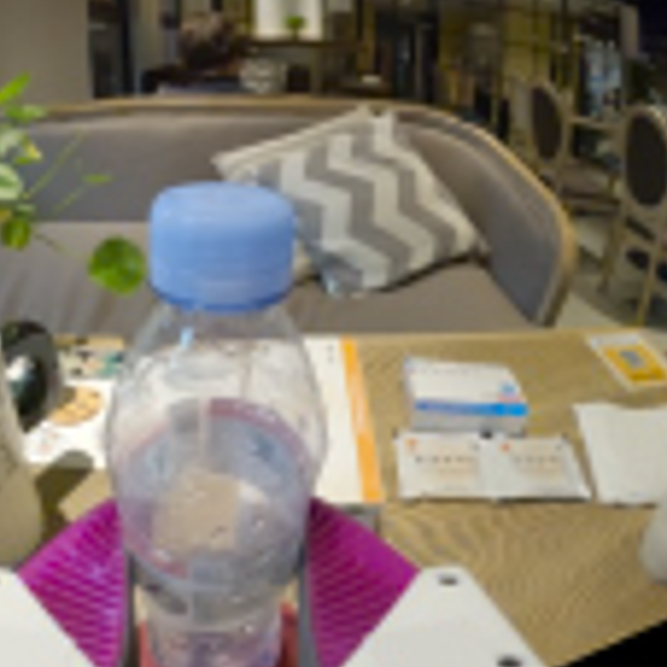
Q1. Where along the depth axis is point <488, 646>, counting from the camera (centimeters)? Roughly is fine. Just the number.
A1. 8

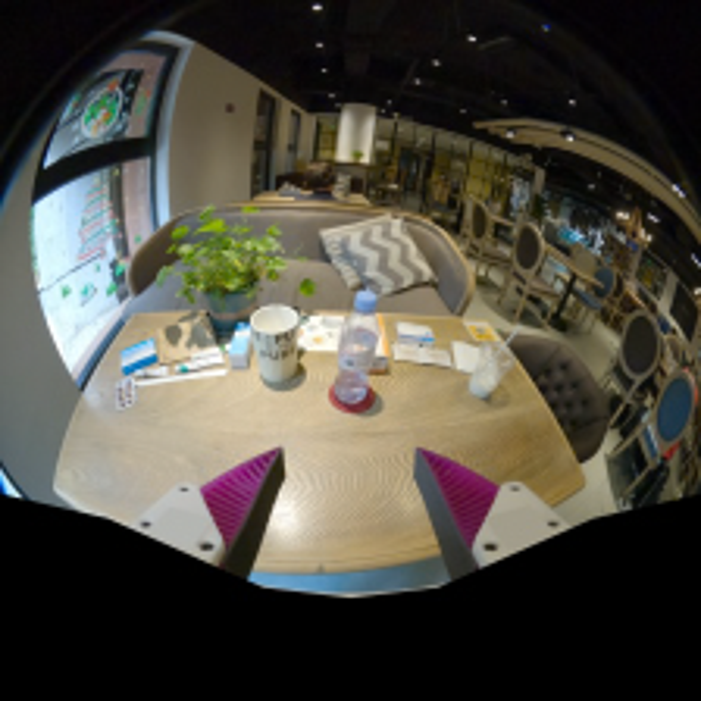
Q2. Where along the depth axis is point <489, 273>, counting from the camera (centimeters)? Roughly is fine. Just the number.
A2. 337

